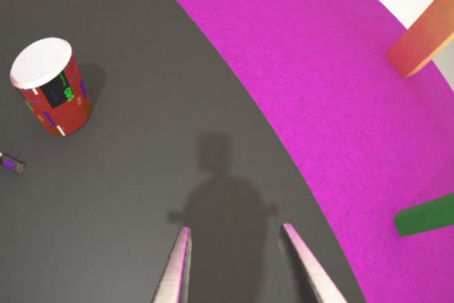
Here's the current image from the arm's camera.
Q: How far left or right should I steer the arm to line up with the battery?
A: Close to 27.0 cm left.
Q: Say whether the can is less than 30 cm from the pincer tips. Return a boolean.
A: True
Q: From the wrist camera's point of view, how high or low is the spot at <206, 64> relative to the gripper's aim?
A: Just 8.7 cm up.
